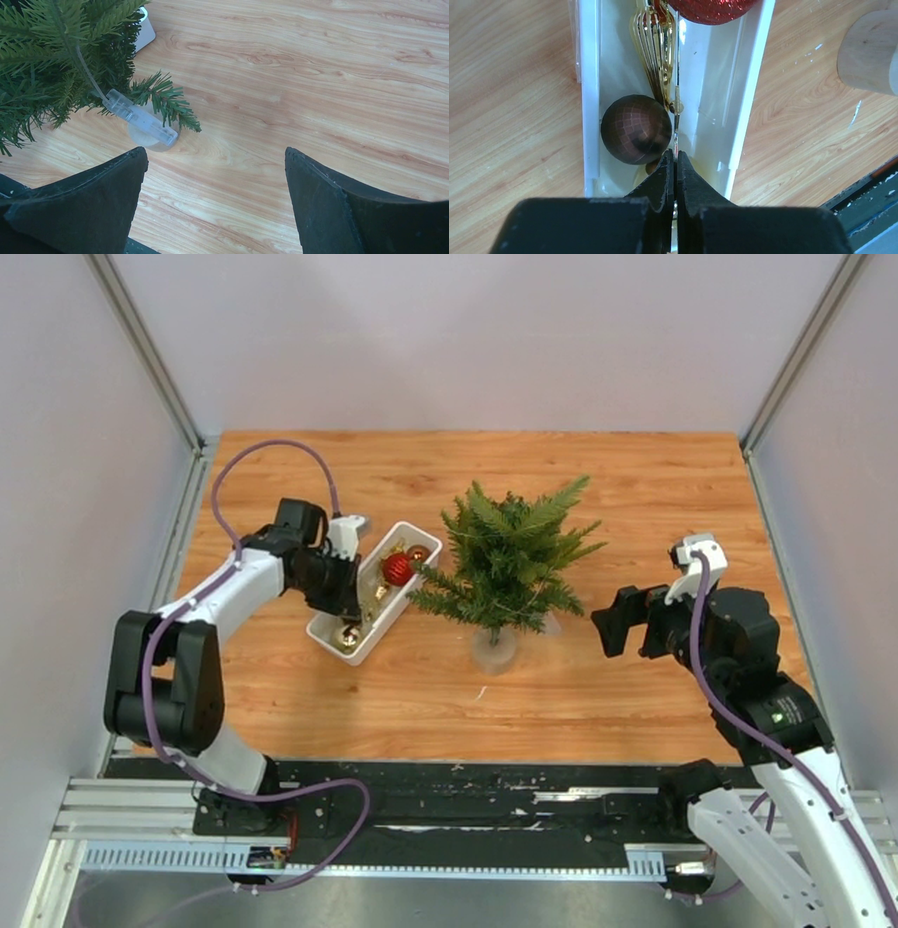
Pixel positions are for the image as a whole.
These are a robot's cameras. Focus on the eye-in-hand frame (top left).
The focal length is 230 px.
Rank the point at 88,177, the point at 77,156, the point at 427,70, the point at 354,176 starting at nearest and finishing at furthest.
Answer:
the point at 88,177 < the point at 354,176 < the point at 427,70 < the point at 77,156

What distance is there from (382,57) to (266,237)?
1.151ft

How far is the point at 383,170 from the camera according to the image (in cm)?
32.9

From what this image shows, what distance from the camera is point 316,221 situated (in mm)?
94

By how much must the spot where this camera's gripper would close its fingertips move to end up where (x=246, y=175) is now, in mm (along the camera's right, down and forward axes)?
(45, 61, 211)

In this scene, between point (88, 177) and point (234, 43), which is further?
point (234, 43)

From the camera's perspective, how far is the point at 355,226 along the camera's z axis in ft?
0.218

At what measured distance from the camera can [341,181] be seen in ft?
0.285

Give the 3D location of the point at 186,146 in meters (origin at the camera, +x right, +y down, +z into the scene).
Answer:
(-0.062, 0.035, 0.392)

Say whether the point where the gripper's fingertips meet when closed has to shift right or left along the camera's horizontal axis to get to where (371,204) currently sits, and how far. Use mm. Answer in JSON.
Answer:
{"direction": "right", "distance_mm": 45}

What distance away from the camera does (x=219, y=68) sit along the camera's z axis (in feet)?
1.402

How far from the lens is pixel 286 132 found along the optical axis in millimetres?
370

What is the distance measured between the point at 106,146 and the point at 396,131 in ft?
1.597

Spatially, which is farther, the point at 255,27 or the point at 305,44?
the point at 255,27

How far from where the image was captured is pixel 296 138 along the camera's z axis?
0.364 m

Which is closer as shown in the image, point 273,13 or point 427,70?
point 427,70

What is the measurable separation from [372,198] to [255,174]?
29.7cm

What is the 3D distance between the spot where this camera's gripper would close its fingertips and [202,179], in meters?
0.233

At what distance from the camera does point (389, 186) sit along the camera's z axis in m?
0.322

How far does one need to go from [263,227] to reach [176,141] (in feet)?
0.648

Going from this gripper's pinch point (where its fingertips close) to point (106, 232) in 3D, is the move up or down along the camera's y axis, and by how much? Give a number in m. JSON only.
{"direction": "down", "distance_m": 0.029}

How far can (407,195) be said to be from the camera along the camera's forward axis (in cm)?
31.5

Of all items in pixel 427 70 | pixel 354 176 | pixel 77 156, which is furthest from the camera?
pixel 77 156

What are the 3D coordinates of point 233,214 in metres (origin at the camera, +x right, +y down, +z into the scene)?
(0.018, 0.135, 0.346)

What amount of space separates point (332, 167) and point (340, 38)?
0.758 ft

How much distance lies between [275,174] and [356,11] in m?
0.335

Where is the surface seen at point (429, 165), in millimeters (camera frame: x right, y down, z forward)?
(296, 57, 321)
